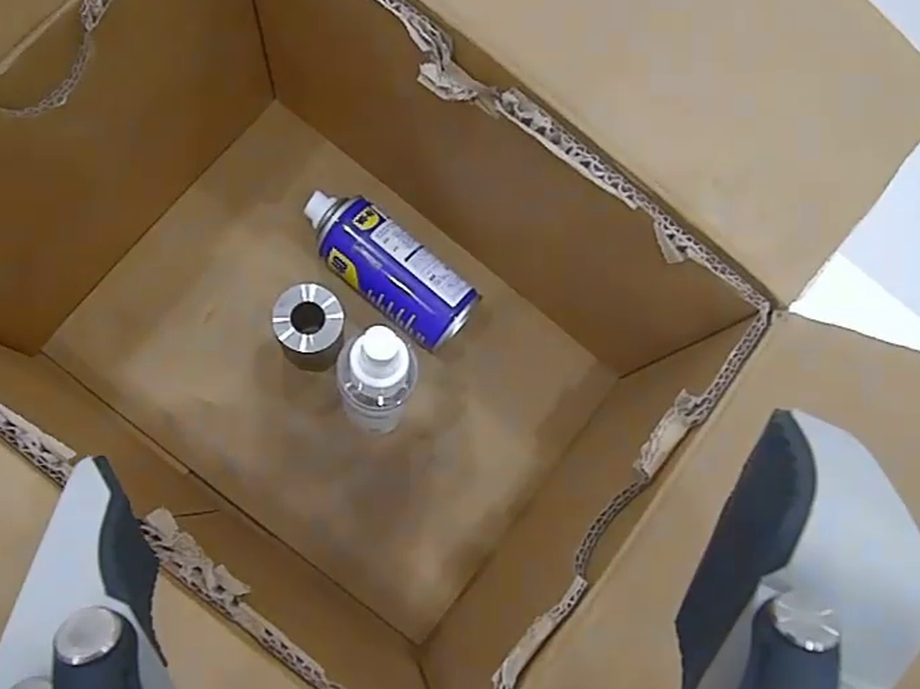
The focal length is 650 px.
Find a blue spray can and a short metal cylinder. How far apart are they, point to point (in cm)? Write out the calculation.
Blue spray can: pixel (394, 265), depth ≈ 36.1 cm
Short metal cylinder: pixel (308, 325), depth ≈ 36.1 cm
Difference across the image ≈ 5.8 cm
Depth difference = 36.1 − 36.1 = 0.0 cm
Straight-line distance = √(difference across the image² + depth difference²) = √(5.8² + 0.0²) = 5.8 cm
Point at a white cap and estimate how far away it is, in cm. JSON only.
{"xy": [378, 378], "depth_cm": 28.2}
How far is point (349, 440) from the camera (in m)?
0.389
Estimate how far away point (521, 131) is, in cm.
27.7
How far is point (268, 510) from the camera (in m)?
0.376
